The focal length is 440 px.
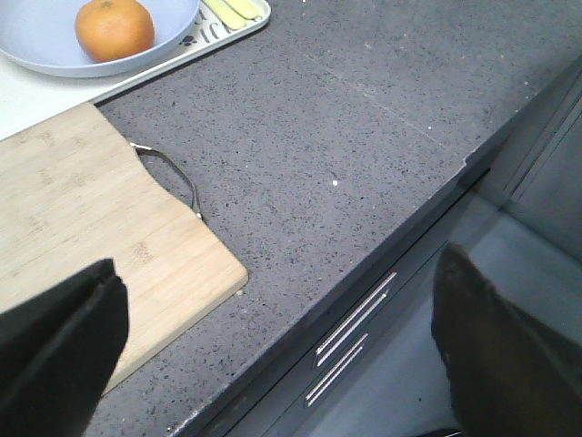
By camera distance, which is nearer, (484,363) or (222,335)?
(484,363)

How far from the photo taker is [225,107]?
0.445 metres

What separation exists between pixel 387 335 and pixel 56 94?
3.168 ft

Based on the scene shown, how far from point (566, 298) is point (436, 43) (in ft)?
3.381

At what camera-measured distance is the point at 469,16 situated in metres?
0.551

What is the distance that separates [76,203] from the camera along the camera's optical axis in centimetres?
35.3

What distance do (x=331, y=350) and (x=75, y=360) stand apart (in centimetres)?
55.6

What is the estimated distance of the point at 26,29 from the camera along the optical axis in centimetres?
50.9

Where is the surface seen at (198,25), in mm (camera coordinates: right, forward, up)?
(-108, 520, 199)

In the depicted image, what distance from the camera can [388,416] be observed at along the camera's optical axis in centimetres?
104.2

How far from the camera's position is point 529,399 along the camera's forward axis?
71mm

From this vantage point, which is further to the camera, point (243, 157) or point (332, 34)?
point (332, 34)

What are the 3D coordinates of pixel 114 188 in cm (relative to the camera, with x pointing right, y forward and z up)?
(-14.4, 36.3, 0.8)

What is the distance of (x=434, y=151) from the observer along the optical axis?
41.7 cm

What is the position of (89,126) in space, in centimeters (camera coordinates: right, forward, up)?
(-18.2, 40.3, 6.5)

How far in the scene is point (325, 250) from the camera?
0.352 m

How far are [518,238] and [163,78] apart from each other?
1.214m

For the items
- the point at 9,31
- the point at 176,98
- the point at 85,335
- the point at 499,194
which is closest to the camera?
the point at 85,335

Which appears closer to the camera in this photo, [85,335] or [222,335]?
[85,335]

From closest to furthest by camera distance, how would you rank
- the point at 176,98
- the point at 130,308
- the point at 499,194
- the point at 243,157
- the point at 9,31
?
the point at 130,308 → the point at 243,157 → the point at 176,98 → the point at 9,31 → the point at 499,194

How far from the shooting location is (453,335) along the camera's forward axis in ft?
0.309

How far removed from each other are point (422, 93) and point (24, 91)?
40.2 cm

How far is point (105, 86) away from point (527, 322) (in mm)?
456
